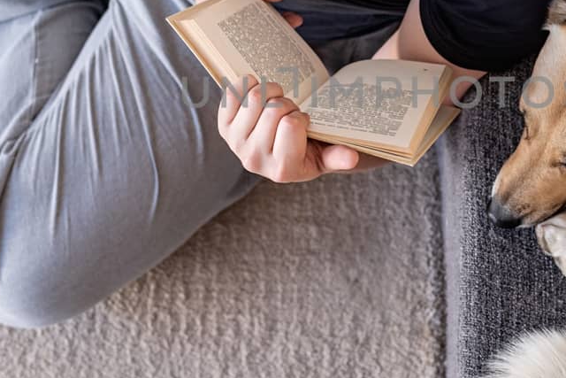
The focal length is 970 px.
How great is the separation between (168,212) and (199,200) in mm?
57

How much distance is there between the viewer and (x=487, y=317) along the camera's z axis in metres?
1.44

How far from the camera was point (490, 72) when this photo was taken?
4.89 ft

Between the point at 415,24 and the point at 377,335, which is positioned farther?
the point at 377,335

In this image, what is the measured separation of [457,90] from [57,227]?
66 centimetres

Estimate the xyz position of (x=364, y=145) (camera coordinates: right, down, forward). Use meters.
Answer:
(0.11, -0.06, 1.30)

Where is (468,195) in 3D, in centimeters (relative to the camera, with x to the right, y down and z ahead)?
(29, 1, 151)

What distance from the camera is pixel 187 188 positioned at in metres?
1.60

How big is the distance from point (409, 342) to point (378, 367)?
0.25ft

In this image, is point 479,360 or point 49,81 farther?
point 49,81

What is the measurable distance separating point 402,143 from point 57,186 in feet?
1.93

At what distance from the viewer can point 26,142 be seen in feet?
5.32

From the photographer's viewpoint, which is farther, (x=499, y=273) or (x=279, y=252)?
(x=279, y=252)

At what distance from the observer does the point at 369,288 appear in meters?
1.88

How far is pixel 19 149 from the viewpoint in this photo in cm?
162

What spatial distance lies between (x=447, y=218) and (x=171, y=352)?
58 centimetres

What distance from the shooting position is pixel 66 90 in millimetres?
1621

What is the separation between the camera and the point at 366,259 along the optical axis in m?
1.89

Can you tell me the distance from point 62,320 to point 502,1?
3.13 ft

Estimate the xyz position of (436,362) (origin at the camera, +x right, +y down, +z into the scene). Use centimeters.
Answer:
(29, 32, 183)

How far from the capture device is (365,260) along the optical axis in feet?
6.19
